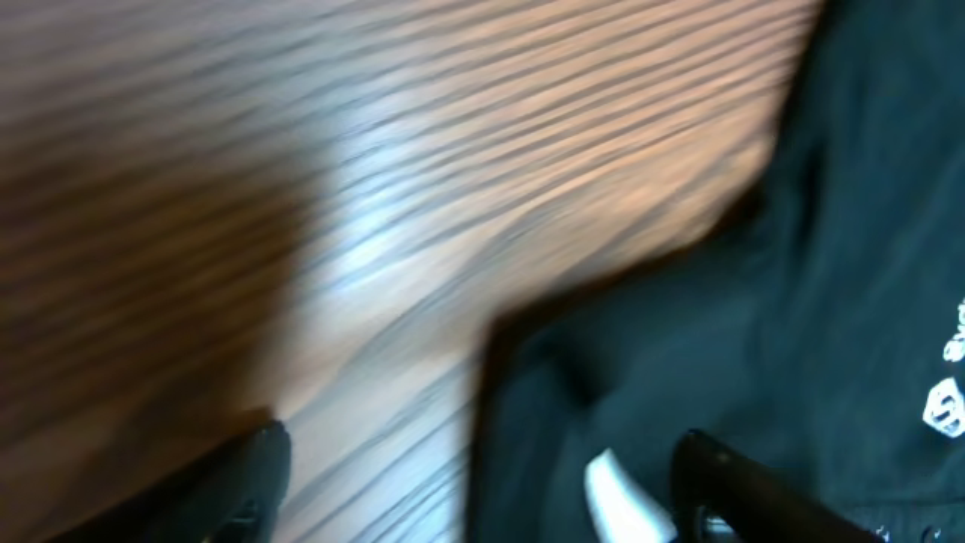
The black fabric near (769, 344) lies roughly five inches from the fingertips.
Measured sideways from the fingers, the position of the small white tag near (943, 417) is eight inches right.
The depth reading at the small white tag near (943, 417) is eight inches.
